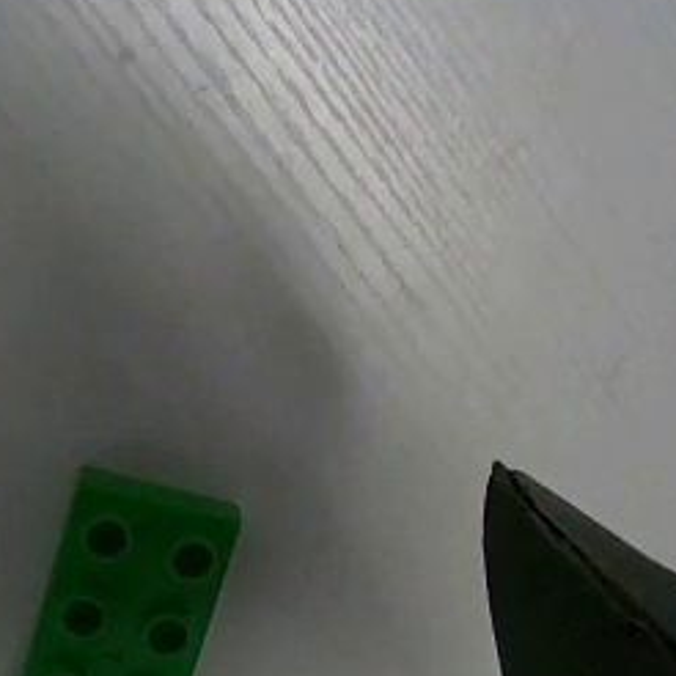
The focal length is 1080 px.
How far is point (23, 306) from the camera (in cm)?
19.5
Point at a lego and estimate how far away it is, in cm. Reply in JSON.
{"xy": [114, 630], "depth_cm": 20.3}
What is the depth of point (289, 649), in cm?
21.9
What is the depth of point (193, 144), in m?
0.19
